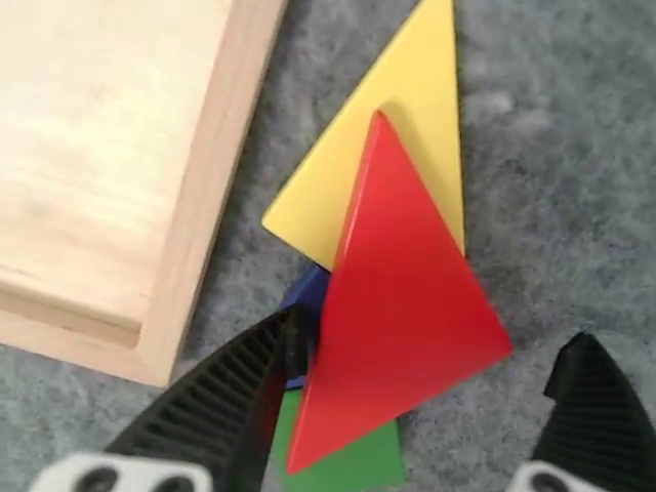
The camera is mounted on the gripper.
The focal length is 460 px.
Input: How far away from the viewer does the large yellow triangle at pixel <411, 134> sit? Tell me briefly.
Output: Close to 0.111 metres.
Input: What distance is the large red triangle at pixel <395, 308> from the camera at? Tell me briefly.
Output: 0.119 metres, roughly.
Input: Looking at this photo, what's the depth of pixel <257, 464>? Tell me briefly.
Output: Approximately 0.092 metres.
